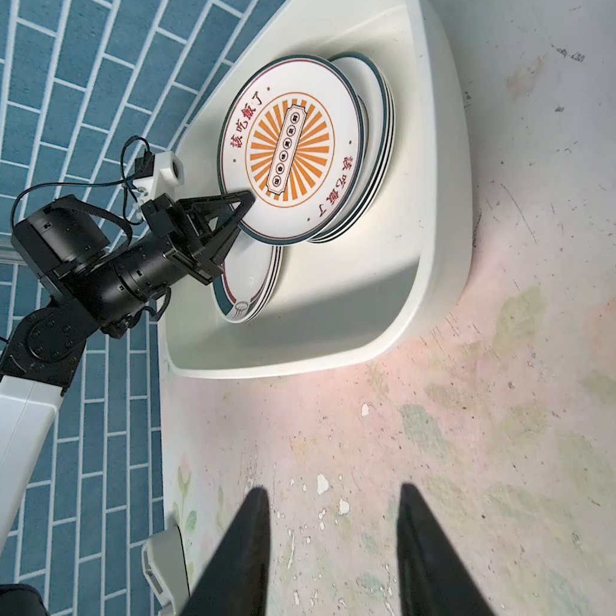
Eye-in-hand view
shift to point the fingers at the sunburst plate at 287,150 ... Left by 34 millimeters / up by 4 millimeters.
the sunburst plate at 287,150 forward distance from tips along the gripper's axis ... 377 millimeters.
